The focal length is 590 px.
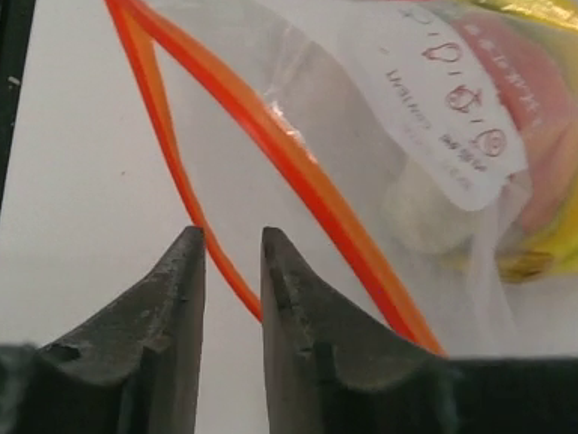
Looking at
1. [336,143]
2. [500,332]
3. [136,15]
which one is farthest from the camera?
[500,332]

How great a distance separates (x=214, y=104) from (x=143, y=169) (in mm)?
50

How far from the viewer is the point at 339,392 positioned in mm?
43

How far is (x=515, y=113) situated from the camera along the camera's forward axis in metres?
0.211

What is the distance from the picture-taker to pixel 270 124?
174 millimetres

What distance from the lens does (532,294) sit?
36.0 centimetres

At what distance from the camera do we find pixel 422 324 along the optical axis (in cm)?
18.7

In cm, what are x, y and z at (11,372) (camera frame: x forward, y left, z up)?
(3.3, 1.6, -0.9)

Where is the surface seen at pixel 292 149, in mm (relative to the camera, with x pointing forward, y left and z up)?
(173, -1, 20)

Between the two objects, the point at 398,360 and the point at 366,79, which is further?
the point at 366,79

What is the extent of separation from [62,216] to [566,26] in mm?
259

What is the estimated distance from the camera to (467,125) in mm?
208

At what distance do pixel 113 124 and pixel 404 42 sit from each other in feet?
0.506

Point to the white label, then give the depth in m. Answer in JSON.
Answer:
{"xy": [459, 98], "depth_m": 0.207}

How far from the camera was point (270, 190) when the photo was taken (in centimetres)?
31.1

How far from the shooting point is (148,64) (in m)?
0.200

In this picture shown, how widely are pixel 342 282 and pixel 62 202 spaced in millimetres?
151

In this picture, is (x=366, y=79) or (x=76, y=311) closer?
(x=366, y=79)
